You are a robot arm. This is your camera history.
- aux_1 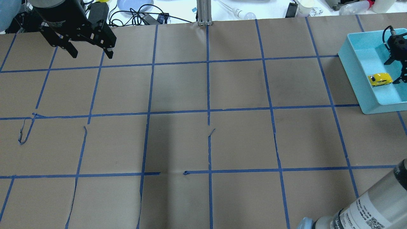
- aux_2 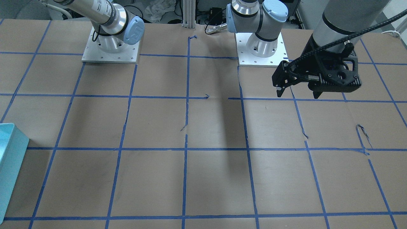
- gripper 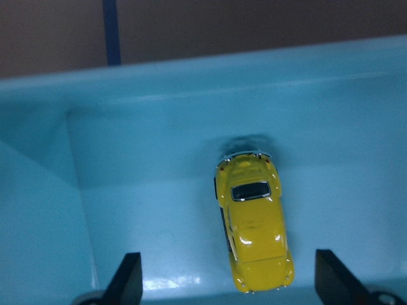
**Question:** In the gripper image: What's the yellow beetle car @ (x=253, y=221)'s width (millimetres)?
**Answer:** Roughly 42 millimeters.

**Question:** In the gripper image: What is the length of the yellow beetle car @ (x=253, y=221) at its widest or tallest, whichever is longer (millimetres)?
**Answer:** 100 millimeters, roughly.

